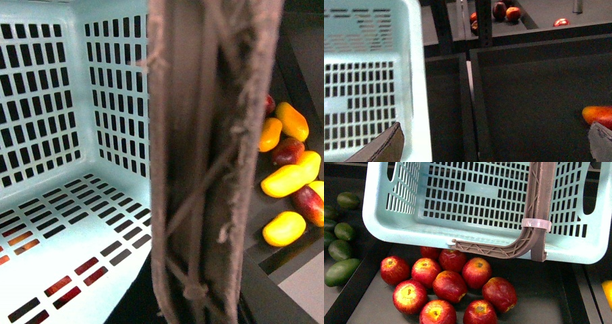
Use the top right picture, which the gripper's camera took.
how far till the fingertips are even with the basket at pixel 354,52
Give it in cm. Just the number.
33.6

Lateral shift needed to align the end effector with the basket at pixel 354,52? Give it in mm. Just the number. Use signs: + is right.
-247

